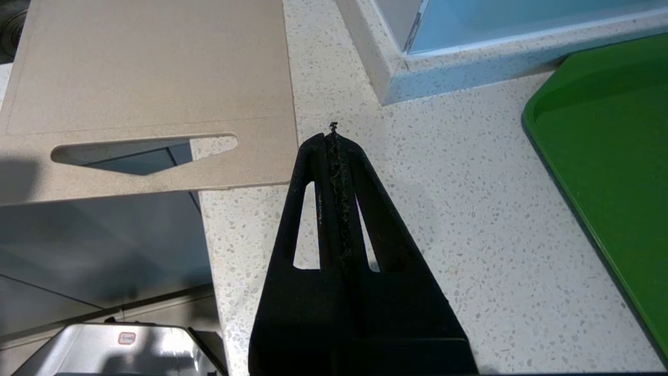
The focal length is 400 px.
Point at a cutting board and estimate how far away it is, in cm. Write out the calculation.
Pixel: (153, 48)
Endpoints: (11, 72), (287, 51)
Apparent size = √((287 - 11)² + (72 - 51)²) = 277 px
True size ≈ 25.2 cm
Depth = focal length · true size / apparent size = 400 · 25.2 / 277 = 36.4 cm
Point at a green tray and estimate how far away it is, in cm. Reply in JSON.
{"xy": [620, 154], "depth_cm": 36.3}
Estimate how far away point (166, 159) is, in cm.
34.2
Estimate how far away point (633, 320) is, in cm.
28.8
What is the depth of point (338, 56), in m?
0.389
